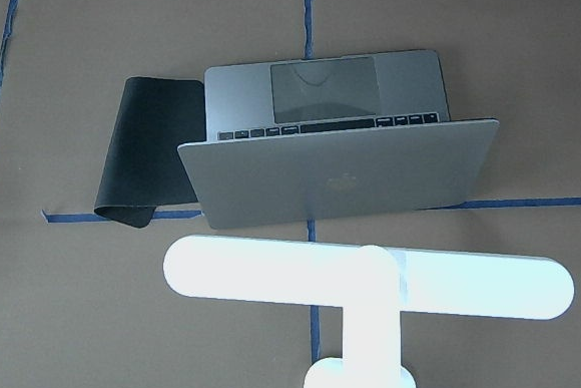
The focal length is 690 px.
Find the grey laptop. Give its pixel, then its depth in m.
(287, 143), 0.650 m
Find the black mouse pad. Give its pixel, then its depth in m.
(144, 170), 0.839 m
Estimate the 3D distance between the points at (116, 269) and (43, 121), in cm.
21.8
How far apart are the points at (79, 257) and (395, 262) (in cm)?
48.9
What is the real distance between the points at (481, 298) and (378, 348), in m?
0.078
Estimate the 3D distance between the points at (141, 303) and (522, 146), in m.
0.497
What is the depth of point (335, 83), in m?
0.894
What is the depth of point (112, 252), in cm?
80.8
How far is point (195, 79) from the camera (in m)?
0.897
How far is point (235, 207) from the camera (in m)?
0.749
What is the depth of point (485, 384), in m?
0.759
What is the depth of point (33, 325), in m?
0.769
